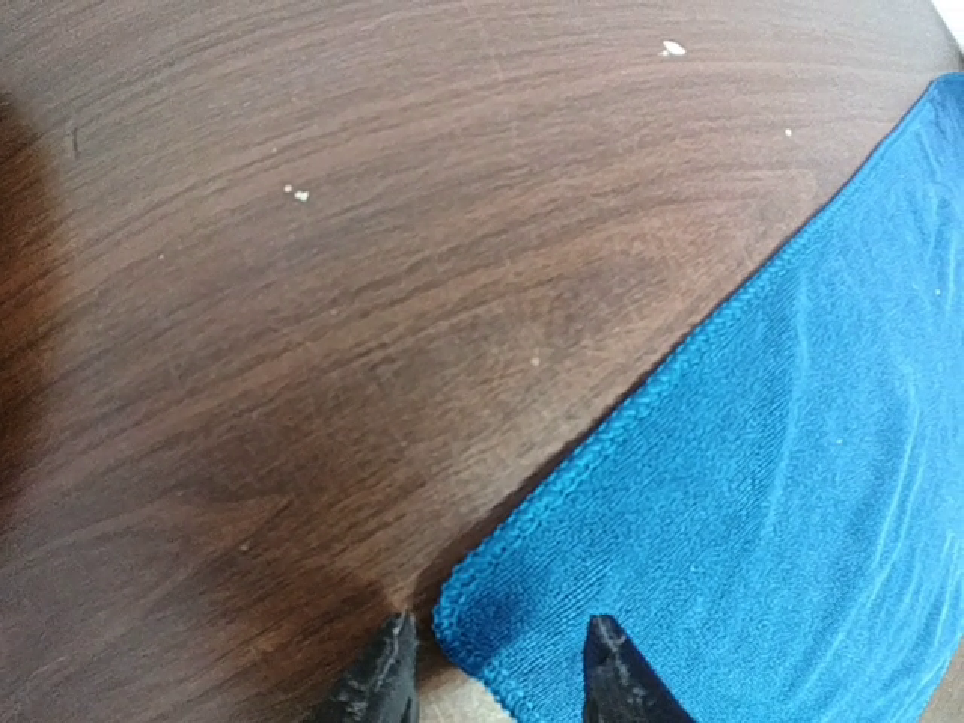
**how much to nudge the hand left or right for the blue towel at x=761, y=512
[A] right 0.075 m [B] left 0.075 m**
[A]

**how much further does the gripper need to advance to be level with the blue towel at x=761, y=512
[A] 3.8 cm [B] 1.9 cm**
[A]

